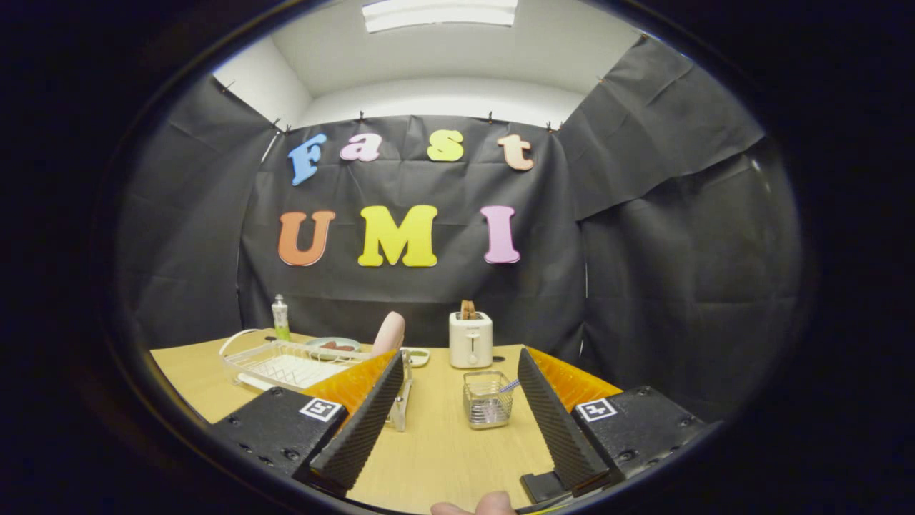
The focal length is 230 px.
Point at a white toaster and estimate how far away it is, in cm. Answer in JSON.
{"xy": [471, 340], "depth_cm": 59.5}
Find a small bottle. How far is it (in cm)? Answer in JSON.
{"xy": [280, 317], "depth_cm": 57.2}
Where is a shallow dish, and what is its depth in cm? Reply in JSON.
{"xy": [333, 344], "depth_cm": 67.4}
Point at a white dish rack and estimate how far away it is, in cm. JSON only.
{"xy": [286, 365], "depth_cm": 40.0}
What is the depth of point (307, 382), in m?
0.352
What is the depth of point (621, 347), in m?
0.671
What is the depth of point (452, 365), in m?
0.596
